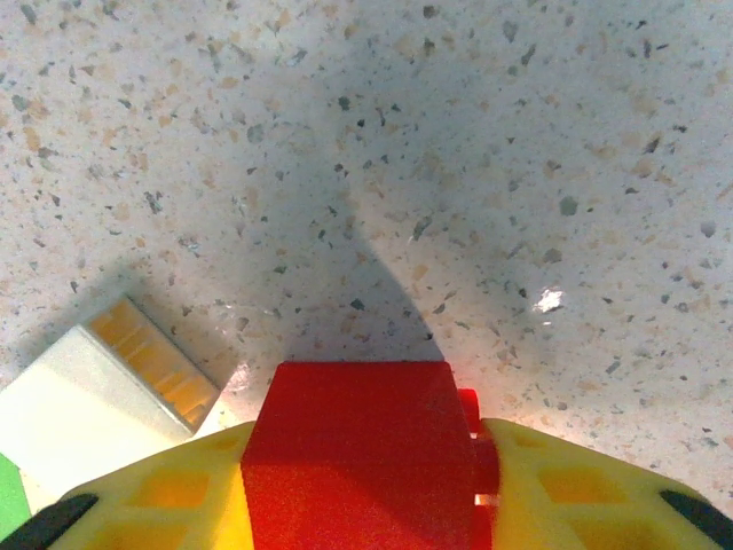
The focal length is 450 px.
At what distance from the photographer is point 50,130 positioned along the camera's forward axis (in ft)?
0.285

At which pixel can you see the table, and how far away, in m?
(458, 172), 0.086 m

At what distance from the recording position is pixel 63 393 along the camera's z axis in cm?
9.0

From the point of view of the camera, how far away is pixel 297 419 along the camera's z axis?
0.270ft

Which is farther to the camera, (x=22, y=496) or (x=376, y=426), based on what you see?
(x=22, y=496)

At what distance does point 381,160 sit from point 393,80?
14 mm

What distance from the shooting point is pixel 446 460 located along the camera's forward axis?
7.2 cm

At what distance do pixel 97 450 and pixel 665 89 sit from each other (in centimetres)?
13.2

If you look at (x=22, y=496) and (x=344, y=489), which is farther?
(x=22, y=496)

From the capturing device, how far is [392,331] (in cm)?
9.8

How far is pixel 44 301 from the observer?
0.326 feet

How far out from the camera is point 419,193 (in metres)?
0.088

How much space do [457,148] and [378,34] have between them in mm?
24

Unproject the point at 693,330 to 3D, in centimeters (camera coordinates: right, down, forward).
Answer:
(6.9, 1.1, 9.4)

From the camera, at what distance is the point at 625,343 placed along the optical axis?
96 millimetres

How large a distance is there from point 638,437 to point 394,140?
0.289ft

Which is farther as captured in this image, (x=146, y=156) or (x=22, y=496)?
(x=22, y=496)

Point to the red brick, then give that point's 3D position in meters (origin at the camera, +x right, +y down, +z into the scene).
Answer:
(361, 453), at (-0.001, 0.029, 0.074)

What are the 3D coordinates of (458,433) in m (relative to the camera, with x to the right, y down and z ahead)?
(0.016, 0.027, 0.078)
